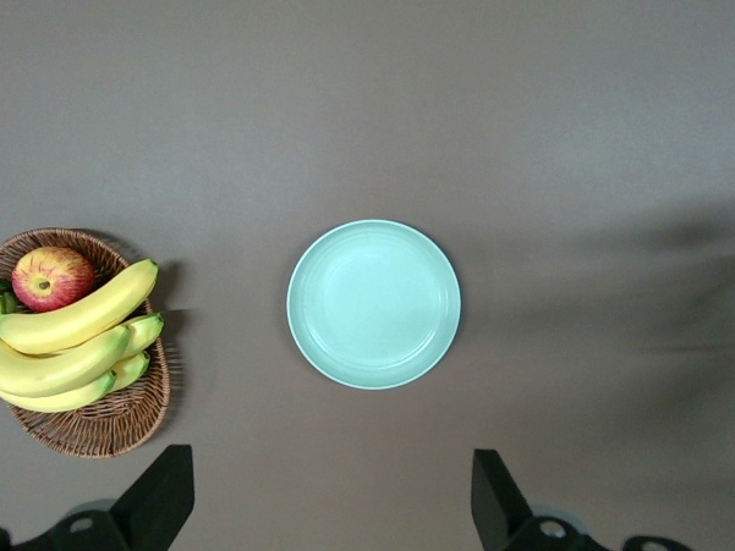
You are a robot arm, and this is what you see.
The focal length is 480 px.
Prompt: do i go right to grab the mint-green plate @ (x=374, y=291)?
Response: Yes.

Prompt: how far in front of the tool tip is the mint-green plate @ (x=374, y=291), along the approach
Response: 40 centimeters.

